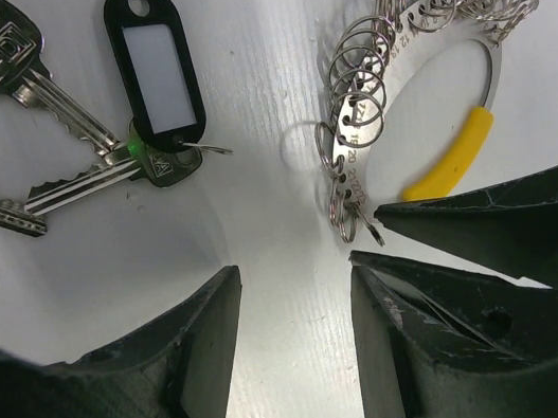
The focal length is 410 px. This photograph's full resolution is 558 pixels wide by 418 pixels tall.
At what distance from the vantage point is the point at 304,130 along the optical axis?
0.532 ft

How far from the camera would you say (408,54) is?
185 mm

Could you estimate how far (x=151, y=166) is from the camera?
0.426 ft

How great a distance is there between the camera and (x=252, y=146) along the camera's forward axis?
15.1cm

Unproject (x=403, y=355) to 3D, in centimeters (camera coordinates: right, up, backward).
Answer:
(2.3, -2.7, -7.5)

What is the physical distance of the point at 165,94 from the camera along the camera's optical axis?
126 mm

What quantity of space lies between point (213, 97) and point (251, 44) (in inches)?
0.91

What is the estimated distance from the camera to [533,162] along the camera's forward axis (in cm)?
27.1

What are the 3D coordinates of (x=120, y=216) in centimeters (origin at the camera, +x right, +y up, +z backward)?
(-4.9, -0.2, -13.0)

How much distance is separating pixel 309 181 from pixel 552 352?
106 millimetres

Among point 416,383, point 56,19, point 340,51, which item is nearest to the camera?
point 416,383

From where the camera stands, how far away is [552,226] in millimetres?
112

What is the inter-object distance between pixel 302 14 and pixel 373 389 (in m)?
0.127

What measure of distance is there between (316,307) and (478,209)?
8.5cm

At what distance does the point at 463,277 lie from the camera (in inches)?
4.81

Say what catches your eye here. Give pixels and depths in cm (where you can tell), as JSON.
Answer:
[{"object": "keys", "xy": [73, 114], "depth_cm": 11.6}, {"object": "keyring", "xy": [495, 74]}, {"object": "black tag", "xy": [157, 74], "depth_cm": 12.4}]

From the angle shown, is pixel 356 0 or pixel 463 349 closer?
pixel 463 349

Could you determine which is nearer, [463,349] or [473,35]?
[463,349]
